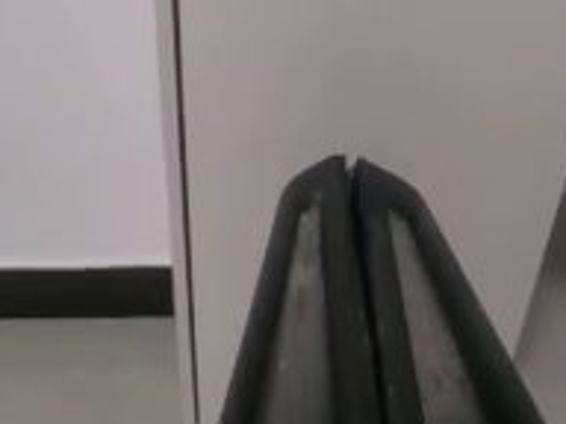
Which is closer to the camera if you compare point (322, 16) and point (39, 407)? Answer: point (322, 16)
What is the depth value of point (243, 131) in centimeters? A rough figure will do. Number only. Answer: 64
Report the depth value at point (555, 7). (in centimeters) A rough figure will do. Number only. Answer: 60
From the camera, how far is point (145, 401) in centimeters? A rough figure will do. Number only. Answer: 109
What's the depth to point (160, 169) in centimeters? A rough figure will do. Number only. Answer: 102
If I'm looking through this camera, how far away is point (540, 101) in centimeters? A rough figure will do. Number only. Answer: 65
